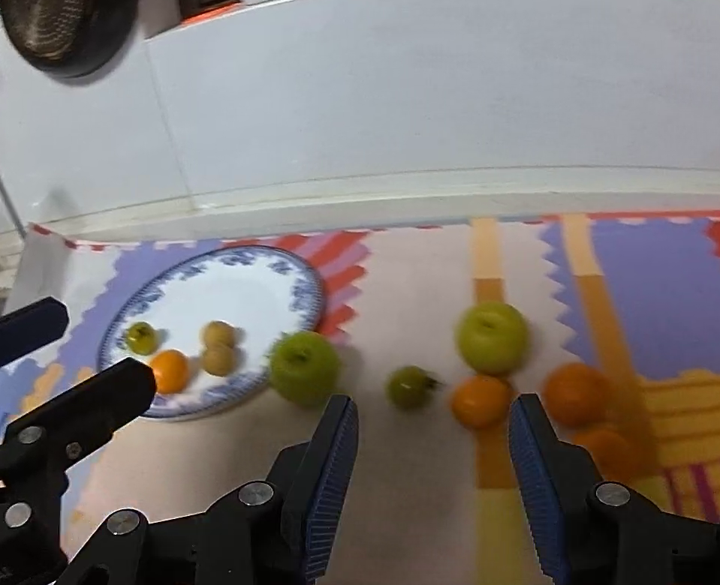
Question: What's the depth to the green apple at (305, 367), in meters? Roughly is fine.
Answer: 0.29 meters

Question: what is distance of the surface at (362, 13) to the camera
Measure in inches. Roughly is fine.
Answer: 14 inches

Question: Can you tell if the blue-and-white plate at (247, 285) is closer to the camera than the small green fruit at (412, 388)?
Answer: no

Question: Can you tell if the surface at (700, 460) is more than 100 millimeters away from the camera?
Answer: yes

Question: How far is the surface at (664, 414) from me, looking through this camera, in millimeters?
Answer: 241 millimeters

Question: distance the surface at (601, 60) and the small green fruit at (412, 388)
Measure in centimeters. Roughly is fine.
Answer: 31 centimeters

